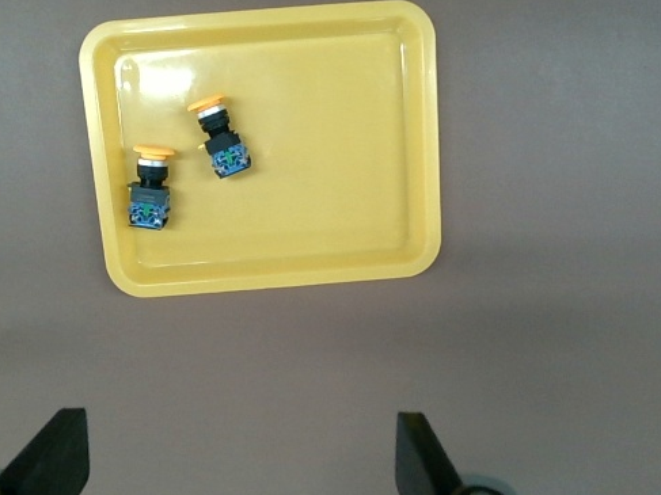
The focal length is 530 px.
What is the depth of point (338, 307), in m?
0.56
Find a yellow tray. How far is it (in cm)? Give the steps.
Position in the image: (327, 84)
Edges: (93, 161), (436, 136)
Apparent size = √((436 - 93)² + (161 - 136)²) = 344 px
Real size ≈ 33.6 cm
Distance from the camera = focal length × real size / apparent size = 530 × 33.6 / 344 = 51.8 cm
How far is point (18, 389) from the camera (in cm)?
56.6
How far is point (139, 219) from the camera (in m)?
0.51
